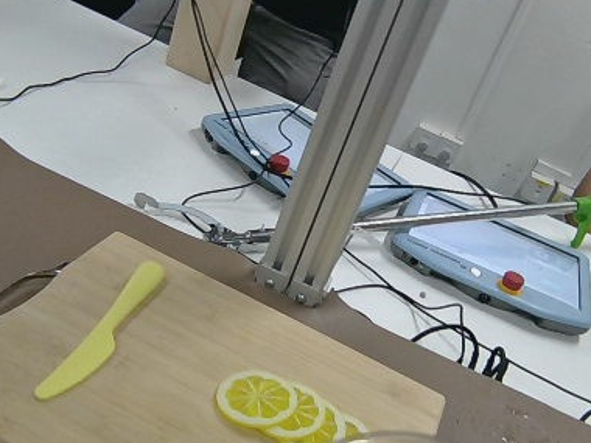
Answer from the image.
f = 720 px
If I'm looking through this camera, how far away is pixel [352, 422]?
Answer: 0.542 m
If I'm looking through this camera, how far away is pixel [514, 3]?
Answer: 2.309 m
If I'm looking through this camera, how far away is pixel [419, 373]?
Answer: 0.642 m
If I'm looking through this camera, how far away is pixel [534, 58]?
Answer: 2.357 m
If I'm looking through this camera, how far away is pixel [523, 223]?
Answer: 1.189 m
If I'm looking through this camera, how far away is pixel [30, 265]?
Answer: 0.615 m
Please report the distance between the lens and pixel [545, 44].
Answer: 2.328 m
